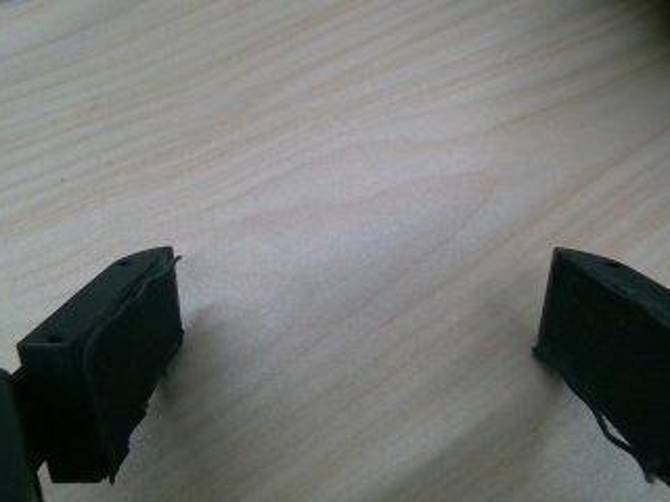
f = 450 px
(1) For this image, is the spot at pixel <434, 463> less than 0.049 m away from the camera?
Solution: no
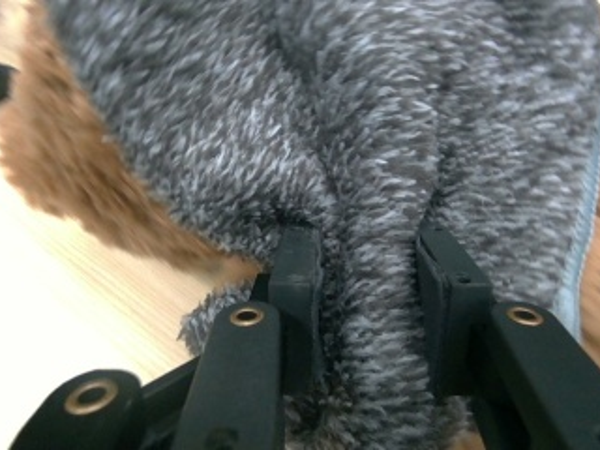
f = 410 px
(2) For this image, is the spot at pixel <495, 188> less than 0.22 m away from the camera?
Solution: yes
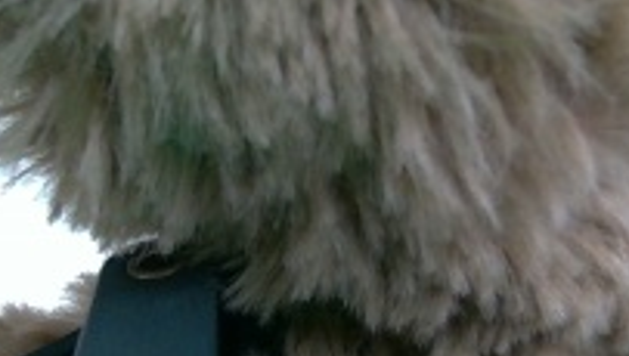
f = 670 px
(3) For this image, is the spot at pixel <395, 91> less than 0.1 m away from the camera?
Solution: yes
